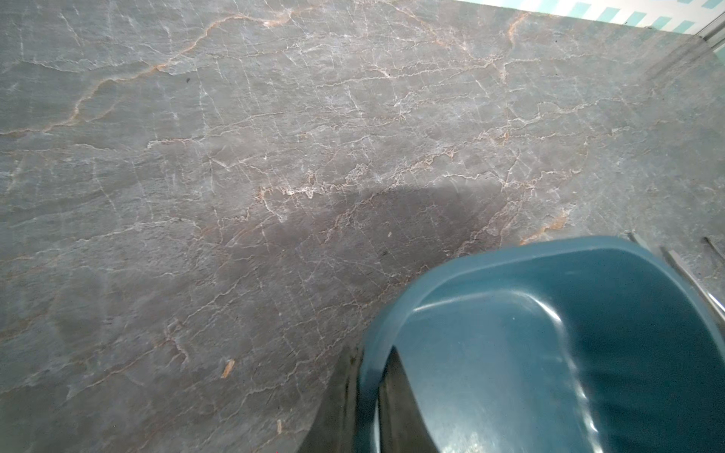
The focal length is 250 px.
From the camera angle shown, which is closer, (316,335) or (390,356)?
(390,356)

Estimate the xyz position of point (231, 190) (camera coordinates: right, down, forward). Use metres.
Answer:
(-0.087, -0.018, 0.166)

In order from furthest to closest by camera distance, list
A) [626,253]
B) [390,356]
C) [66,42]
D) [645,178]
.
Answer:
[645,178]
[66,42]
[626,253]
[390,356]

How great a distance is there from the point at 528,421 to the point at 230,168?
23.3 centimetres

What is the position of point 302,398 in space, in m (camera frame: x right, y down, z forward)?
(-0.032, 0.088, 0.133)

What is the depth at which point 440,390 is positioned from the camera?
13.5 centimetres

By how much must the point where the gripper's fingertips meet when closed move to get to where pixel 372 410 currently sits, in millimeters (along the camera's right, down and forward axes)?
(2, -3, -28)

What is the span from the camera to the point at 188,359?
0.426 feet

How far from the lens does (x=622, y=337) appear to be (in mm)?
136

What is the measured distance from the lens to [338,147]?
7.71 inches

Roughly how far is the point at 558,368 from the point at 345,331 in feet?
0.43

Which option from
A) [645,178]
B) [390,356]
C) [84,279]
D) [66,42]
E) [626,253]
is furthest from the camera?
[645,178]

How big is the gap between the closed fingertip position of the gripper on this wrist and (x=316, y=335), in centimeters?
5.8

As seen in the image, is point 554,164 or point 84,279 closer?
point 84,279

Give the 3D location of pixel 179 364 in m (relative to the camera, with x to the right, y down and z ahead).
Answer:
(-0.094, 0.068, 0.128)

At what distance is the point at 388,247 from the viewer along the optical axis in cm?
17.3

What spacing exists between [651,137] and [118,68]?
20.00 inches

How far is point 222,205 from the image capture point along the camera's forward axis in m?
0.16

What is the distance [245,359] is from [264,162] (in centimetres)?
11.6

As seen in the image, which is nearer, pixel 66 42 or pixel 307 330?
pixel 307 330

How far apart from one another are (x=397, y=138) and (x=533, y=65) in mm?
212

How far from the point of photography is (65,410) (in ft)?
0.38

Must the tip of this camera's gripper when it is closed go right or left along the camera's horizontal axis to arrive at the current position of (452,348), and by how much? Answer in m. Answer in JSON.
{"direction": "right", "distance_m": 0.049}

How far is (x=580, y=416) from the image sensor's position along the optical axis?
15.2cm

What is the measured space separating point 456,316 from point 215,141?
190 mm

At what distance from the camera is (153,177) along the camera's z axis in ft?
0.52

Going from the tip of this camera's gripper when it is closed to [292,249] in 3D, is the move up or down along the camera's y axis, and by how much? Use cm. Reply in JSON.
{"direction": "up", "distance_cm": 3.3}
